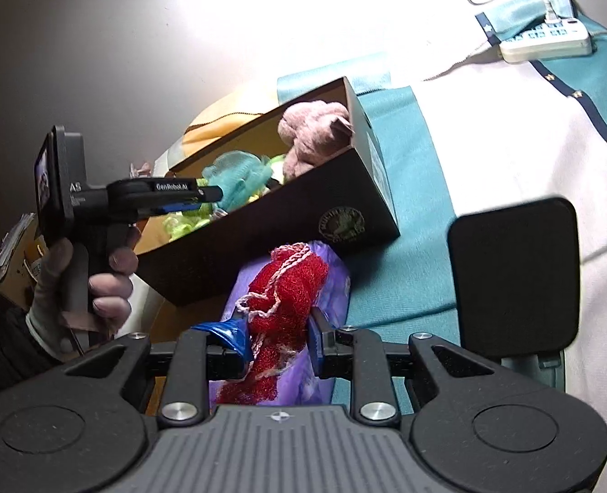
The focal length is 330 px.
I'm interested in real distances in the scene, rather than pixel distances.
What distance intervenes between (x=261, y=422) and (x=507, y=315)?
0.479 feet

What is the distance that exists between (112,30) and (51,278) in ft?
2.264

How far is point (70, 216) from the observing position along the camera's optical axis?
20.8 centimetres

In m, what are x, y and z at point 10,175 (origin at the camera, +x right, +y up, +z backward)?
(-1.276, 0.293, -1.038)

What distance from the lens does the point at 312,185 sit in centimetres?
28.3

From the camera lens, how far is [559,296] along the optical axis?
0.132 meters

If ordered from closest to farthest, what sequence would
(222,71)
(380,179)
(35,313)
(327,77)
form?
1. (35,313)
2. (380,179)
3. (327,77)
4. (222,71)

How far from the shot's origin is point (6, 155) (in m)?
0.948

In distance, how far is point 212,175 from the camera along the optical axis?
1.337 ft

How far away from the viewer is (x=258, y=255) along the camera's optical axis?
338 millimetres

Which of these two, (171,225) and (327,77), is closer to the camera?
(171,225)

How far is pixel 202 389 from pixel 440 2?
2.225ft

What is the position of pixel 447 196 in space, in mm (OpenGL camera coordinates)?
(150, 50, -326)

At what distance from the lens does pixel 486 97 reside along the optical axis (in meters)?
0.384

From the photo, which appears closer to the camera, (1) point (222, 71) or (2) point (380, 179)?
(2) point (380, 179)

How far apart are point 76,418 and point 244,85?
73.4 centimetres

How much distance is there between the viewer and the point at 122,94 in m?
0.719

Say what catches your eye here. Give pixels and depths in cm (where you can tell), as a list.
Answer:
- purple cloth (305, 384)
- red mesh sponge (287, 294)
- box (282, 235): 31.9 cm
